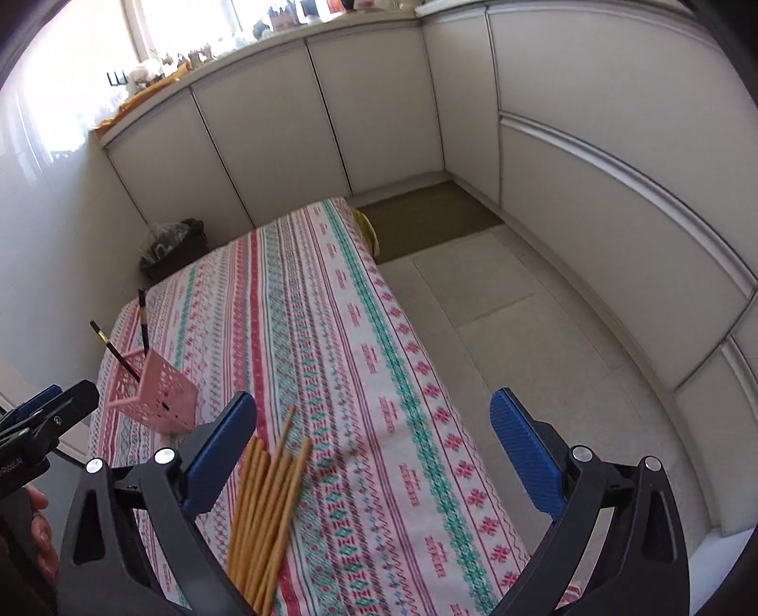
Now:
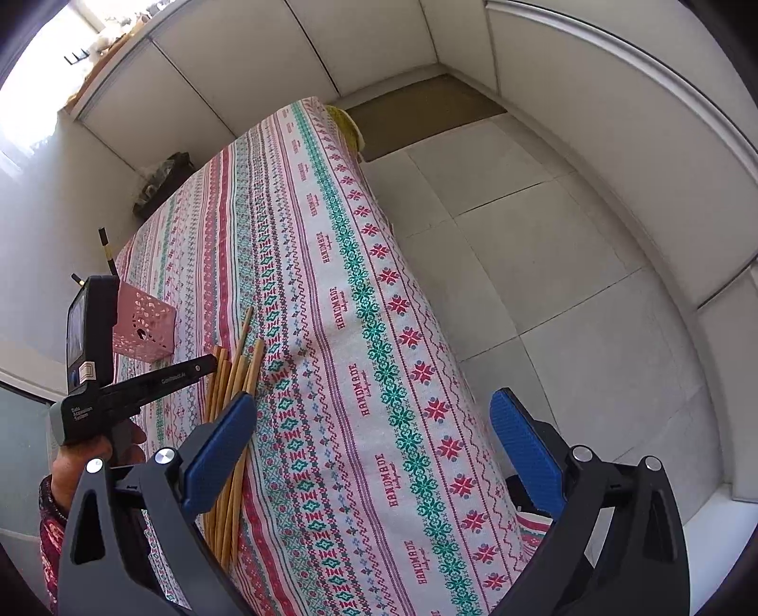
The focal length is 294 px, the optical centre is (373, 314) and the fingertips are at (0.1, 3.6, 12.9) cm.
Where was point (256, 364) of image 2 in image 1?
[303, 460]
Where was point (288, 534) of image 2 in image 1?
[331, 611]
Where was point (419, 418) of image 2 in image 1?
[463, 505]
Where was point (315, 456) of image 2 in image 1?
[365, 542]
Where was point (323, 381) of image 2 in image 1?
[374, 477]
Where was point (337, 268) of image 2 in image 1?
[384, 380]
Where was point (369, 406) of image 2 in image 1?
[419, 498]
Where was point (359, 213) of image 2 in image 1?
[400, 330]
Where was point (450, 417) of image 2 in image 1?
[488, 502]
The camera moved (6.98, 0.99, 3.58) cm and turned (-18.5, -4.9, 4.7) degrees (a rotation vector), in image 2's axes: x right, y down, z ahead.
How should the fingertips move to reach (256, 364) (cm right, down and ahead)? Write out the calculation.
Same point in image 1: (303, 460)
Lens distortion: noticeable, but triangulation still works here
Without the rotation = (303, 460) rotated by (18.5, 4.9, -4.7) degrees = (342, 357)
Shift in x = 342 - 256 = 86 px
Pixels from centre = 342 - 373 = -31 px
Depth = (focal length * move right - pixels from centre * move ahead) / shift = (294 * 6.98 - (-31) * 3.58) / 86 = (2052.12 - (-110.98)) / 86 = 2163.1 / 86 = 25.2 cm
Right of the camera ~ -10.8 cm
Down from the camera ~ 4.6 cm
From the fingertips = (right, down, depth) - fingertips = (-10.8, 4.6, 25.2) - (0.1, 3.6, 12.9) = (-10.9, 1.0, 12.3) cm
Is that point where the fingertips would close? no
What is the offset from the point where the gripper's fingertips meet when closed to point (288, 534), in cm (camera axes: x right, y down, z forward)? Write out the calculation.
Same point in image 1: (331, 611)
Lens distortion: too large to triangulate
Estimated depth ~ 18.4 cm
Right of the camera ~ -7.1 cm
Down from the camera ~ 18.2 cm
From the fingertips = (right, down, depth) - fingertips = (-7.1, 18.2, 18.4) - (0.1, 3.6, 12.9) = (-7.2, 14.6, 5.5) cm
Is that point where the fingertips would close? no
